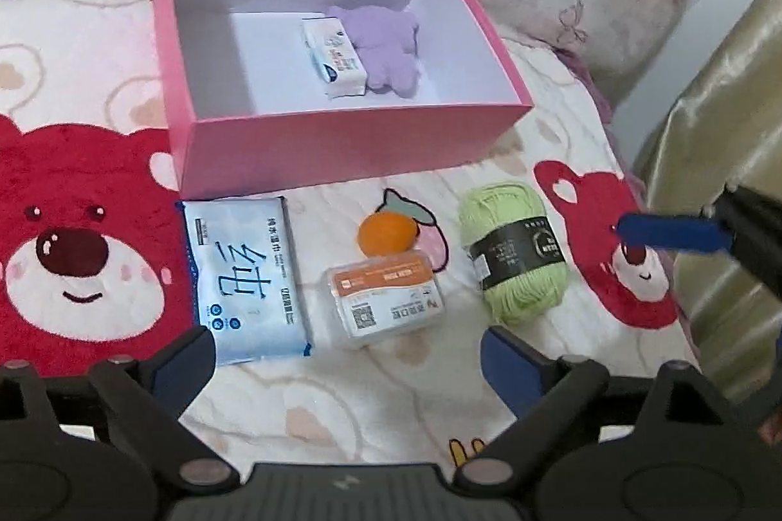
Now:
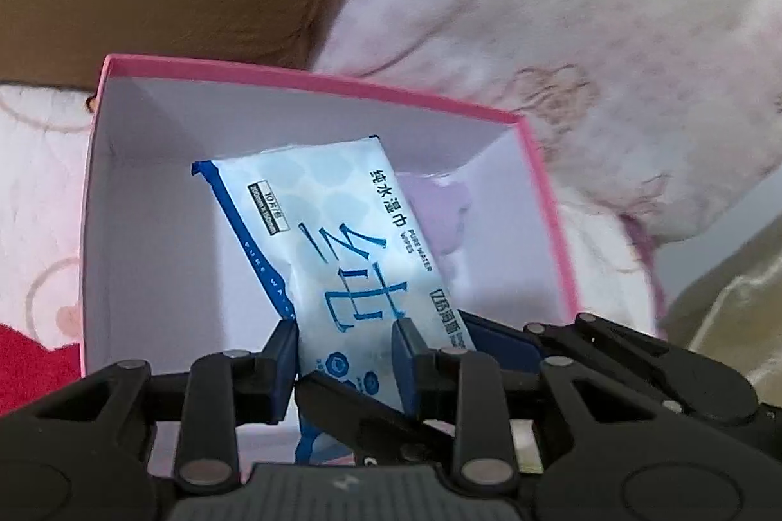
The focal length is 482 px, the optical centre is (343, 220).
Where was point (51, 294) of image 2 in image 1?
[124, 100]
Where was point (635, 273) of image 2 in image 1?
[574, 85]
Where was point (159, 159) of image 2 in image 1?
[190, 14]
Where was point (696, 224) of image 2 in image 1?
[624, 53]
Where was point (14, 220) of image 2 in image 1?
[88, 61]
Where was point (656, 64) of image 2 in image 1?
out of view
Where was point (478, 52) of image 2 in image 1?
out of view
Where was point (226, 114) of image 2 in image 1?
out of view
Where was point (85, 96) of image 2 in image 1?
out of view
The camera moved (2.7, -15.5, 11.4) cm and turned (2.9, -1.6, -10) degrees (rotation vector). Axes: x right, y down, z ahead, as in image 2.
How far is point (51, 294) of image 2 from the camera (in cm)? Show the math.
In image 1: (124, 100)
Lens distortion: too large to triangulate
Estimated depth: about 25.4 cm
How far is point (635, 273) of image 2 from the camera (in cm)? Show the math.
In image 1: (574, 85)
Lens distortion: too large to triangulate
Estimated depth: about 47.4 cm
